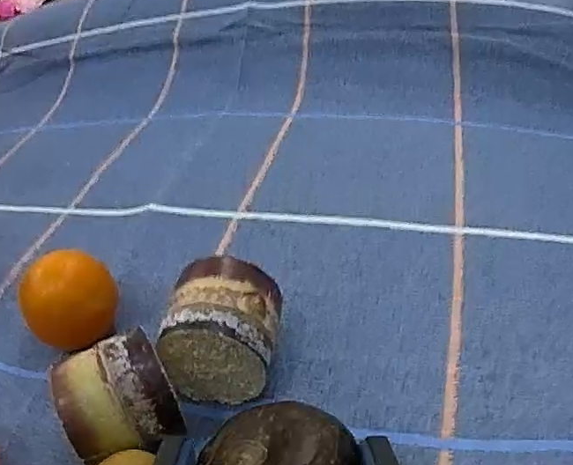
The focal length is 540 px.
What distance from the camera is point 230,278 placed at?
0.494 feet

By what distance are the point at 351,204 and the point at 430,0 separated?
161 millimetres

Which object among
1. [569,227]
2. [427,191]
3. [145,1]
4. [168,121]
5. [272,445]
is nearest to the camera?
[272,445]

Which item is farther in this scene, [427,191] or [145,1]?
[145,1]

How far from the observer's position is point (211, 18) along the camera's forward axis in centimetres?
33.8

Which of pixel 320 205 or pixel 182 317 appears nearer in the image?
pixel 182 317

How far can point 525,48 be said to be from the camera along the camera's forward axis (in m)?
0.277

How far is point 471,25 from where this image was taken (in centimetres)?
28.8

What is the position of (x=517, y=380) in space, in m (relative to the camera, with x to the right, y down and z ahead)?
(0.068, 0.041, 0.144)

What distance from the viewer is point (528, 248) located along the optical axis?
189 millimetres

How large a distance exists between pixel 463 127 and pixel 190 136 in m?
0.143

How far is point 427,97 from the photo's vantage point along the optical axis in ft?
0.943

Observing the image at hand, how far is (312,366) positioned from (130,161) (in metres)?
0.166

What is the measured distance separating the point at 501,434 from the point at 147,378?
95mm

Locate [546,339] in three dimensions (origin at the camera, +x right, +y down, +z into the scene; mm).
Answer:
(82, 31, 154)

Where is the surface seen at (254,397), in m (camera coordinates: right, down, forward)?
(-0.009, 0.048, 0.152)

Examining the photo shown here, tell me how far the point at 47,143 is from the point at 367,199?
0.691 ft

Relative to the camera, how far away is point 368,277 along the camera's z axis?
187 millimetres

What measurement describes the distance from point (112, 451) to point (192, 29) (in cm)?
29.0

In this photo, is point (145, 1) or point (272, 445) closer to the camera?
point (272, 445)

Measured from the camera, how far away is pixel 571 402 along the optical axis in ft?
0.441

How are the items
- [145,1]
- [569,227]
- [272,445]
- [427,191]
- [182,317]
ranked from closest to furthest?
1. [272,445]
2. [182,317]
3. [569,227]
4. [427,191]
5. [145,1]

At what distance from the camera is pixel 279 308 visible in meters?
0.156
